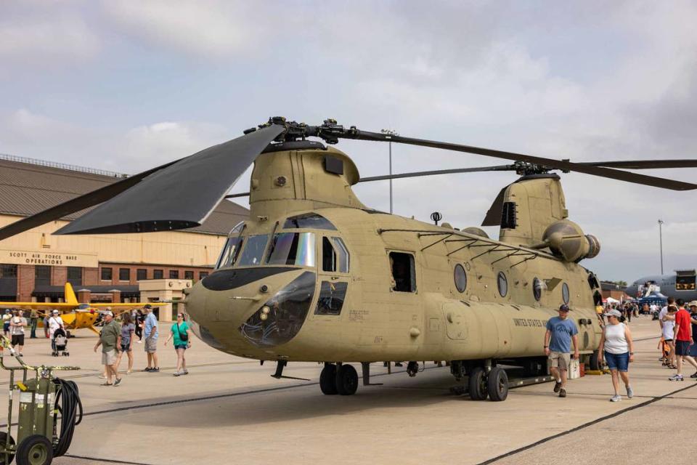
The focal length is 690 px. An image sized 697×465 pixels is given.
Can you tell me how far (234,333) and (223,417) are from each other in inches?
83.0

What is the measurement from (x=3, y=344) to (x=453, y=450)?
5126 millimetres

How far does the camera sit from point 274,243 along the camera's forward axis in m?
10.4

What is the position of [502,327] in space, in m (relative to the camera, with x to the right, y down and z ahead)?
(2.87, 1.77, 12.93)

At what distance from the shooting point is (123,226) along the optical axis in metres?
6.55

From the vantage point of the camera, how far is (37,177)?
7544cm

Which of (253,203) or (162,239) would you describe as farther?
(162,239)

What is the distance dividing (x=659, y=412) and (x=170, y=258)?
73329 mm

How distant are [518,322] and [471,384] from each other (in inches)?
72.3

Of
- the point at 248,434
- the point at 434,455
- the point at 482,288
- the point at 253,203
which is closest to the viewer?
the point at 434,455

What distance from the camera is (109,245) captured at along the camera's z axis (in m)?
75.6

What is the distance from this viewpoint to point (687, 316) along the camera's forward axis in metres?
15.5

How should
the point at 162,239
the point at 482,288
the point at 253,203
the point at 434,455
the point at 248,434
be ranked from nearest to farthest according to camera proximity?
the point at 434,455
the point at 248,434
the point at 253,203
the point at 482,288
the point at 162,239

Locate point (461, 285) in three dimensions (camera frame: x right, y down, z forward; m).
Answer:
(2.15, 1.00, 13.16)

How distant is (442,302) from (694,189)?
490 cm

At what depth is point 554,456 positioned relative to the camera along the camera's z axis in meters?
7.53

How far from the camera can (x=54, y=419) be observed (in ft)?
24.8

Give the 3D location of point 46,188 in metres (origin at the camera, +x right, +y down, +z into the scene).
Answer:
(-32.31, -4.69, 73.88)

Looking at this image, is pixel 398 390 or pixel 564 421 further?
pixel 398 390

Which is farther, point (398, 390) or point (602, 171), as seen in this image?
point (398, 390)

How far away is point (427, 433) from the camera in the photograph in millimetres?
9305

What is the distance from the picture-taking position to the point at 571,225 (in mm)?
17781

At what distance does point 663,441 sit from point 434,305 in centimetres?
431
